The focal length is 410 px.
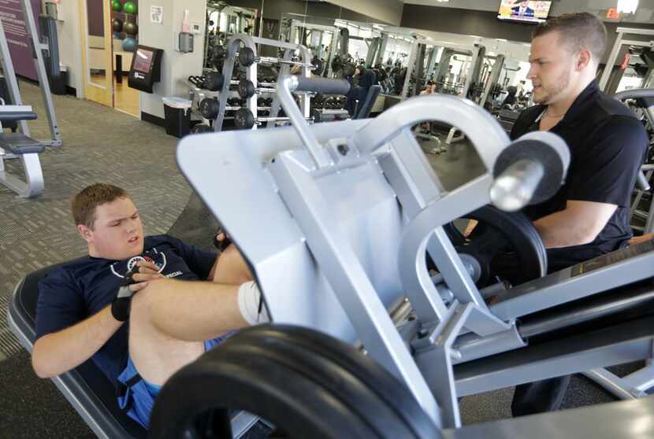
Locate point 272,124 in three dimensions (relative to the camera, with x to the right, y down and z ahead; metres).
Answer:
(-0.54, -0.93, 4.04)

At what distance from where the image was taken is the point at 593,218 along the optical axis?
1280 millimetres

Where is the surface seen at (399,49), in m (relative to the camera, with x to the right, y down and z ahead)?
(1.81, -4.23, 10.27)

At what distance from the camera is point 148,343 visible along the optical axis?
1.03m

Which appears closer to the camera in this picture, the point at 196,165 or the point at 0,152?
the point at 196,165

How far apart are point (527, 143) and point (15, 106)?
3822 millimetres

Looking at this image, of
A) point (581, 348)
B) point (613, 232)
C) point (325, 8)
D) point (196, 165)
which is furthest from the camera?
point (325, 8)

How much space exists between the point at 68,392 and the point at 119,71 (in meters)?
10.3

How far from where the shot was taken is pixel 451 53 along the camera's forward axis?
29.1 ft

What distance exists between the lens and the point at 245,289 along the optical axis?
692mm

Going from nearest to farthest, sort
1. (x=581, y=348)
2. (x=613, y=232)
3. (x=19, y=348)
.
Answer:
1. (x=581, y=348)
2. (x=613, y=232)
3. (x=19, y=348)

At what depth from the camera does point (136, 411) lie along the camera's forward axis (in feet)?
3.69

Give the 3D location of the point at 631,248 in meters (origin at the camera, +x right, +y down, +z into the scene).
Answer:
(0.63, 0.06, 0.85)

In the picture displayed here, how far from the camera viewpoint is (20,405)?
1.49 m

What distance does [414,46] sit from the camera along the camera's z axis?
806cm

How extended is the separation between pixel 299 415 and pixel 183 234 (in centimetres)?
277

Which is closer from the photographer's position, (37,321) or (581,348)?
(581,348)

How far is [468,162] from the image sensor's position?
638 cm

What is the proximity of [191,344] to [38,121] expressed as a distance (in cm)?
578

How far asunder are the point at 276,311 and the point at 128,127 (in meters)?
5.98

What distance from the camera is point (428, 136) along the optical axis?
740 centimetres

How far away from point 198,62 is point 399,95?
18.0 feet

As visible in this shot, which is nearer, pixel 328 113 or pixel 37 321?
pixel 37 321
